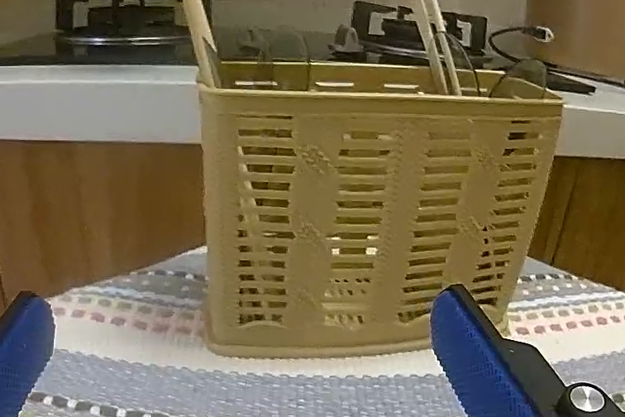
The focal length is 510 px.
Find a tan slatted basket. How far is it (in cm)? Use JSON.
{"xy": [360, 194], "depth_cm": 23.0}
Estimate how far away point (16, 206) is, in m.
0.45
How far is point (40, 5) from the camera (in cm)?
93.4
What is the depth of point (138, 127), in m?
0.41
